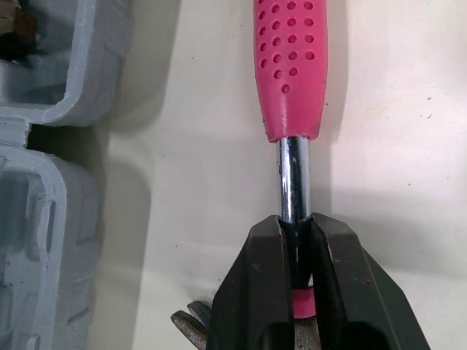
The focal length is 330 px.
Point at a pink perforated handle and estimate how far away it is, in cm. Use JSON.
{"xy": [290, 26], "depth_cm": 8.7}
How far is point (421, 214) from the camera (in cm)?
9.8
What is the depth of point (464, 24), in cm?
9.2
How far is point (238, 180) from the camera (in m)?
0.109
